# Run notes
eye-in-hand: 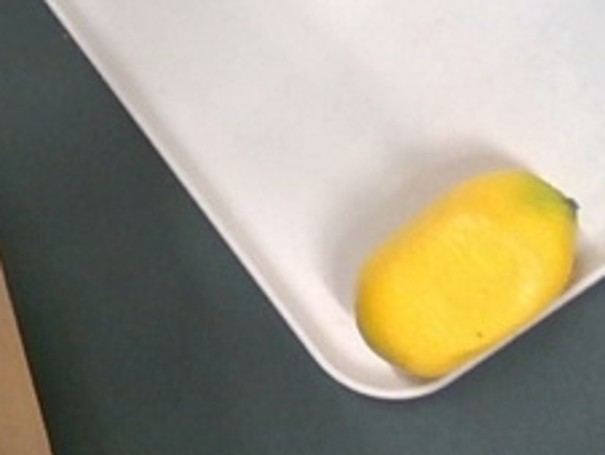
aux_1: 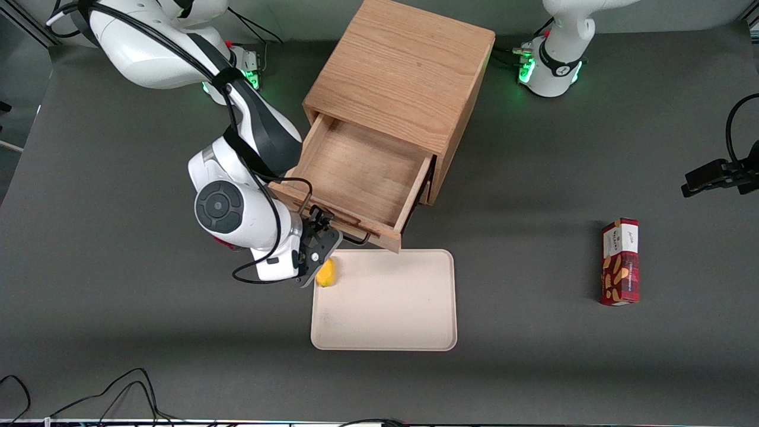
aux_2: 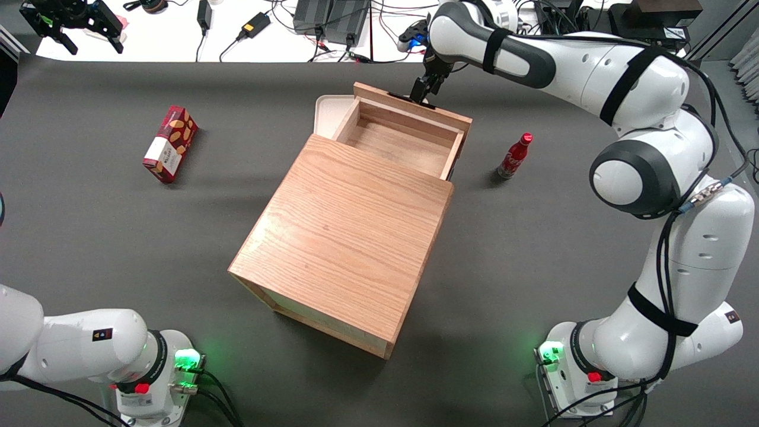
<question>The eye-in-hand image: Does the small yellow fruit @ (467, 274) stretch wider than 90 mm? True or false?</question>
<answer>False</answer>
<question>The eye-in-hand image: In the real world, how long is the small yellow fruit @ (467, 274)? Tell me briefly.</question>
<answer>It measures roughly 81 mm.</answer>
